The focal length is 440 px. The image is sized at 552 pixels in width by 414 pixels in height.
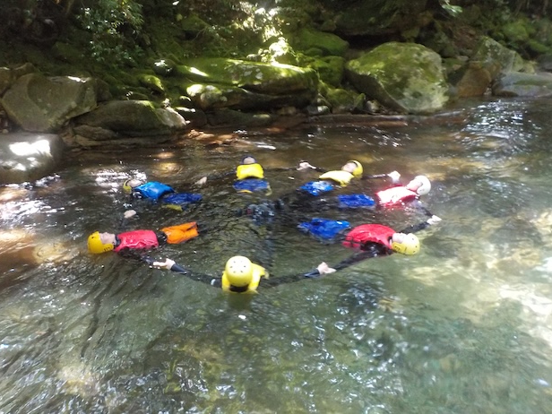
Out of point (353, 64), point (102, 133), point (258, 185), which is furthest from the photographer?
point (353, 64)

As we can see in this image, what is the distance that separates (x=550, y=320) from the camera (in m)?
3.54

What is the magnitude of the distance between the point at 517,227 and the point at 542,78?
9.62 metres

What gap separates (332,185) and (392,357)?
3.29 meters

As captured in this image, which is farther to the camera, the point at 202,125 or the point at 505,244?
the point at 202,125

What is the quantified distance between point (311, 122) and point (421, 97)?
9.22ft

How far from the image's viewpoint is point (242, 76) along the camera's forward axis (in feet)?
30.3

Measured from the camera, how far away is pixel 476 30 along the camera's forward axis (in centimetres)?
1581

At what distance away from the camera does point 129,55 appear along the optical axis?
30.6 ft

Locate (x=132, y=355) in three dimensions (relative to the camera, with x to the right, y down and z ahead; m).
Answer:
(-1.08, 1.12, 3.33)

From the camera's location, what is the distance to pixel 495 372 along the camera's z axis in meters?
3.13

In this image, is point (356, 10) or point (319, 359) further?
point (356, 10)

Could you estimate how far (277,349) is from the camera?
338cm

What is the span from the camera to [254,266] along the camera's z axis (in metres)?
4.15

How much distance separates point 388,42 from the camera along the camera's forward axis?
12142 mm

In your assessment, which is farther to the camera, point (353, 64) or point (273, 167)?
point (353, 64)

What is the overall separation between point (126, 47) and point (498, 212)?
26.7 ft

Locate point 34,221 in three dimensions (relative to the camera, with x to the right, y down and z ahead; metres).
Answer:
(-2.92, 0.18, 5.35)

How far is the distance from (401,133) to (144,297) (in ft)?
21.9

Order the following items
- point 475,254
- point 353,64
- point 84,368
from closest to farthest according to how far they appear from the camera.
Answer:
point 84,368
point 475,254
point 353,64

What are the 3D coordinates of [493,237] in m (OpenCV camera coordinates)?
(2.36, 0.34, 4.80)

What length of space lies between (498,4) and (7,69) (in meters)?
16.6

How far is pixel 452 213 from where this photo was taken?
546 centimetres
